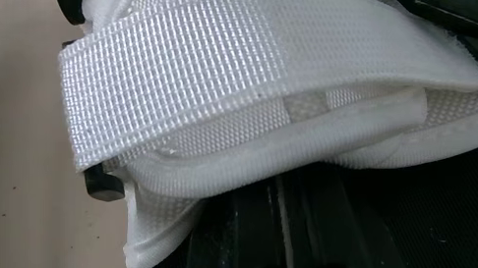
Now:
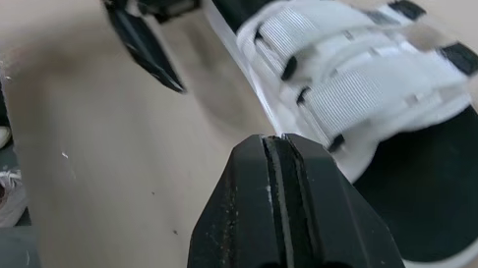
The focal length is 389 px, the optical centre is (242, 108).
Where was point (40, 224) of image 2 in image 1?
out of view
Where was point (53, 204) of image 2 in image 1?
out of view
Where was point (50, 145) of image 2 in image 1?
out of view
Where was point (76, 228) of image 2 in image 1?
out of view
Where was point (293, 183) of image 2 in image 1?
on the gripper
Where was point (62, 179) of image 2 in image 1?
out of view
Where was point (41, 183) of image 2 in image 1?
out of view
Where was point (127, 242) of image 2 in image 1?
out of view
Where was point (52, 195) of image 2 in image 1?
out of view
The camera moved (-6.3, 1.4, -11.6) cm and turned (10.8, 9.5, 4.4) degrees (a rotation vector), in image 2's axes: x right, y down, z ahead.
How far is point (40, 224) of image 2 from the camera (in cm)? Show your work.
Match in image 1: out of view, so can't triangulate
Depth by eye ≈ 22.0 cm
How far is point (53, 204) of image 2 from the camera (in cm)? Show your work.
Match in image 1: out of view, so can't triangulate
Depth by eye ≈ 22.6 cm
